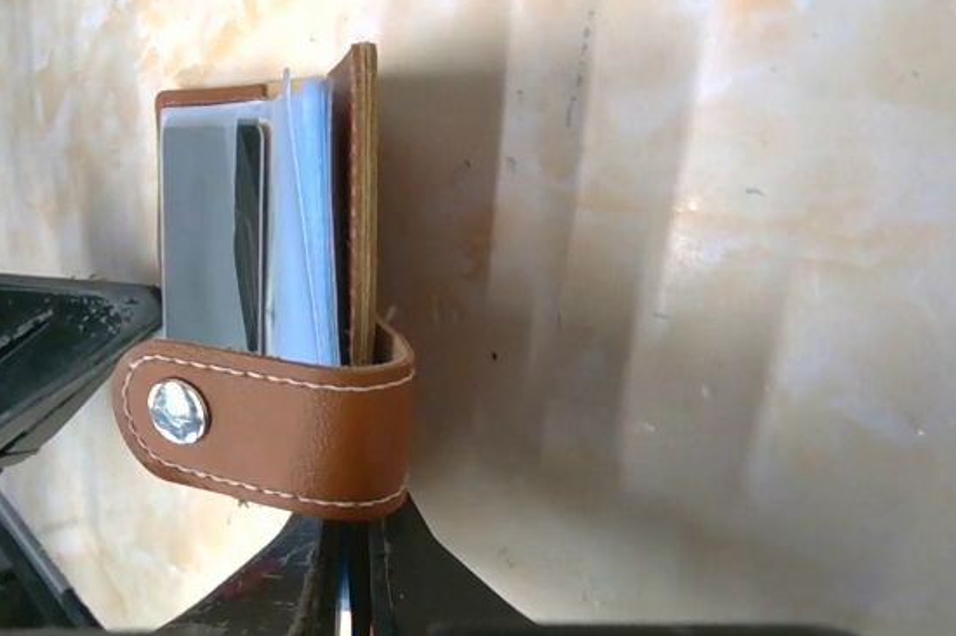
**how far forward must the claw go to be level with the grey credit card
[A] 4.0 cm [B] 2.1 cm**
[A] 4.0 cm

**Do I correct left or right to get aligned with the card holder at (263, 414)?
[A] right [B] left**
[B] left

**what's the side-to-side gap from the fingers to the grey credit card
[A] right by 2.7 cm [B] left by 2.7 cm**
[B] left by 2.7 cm

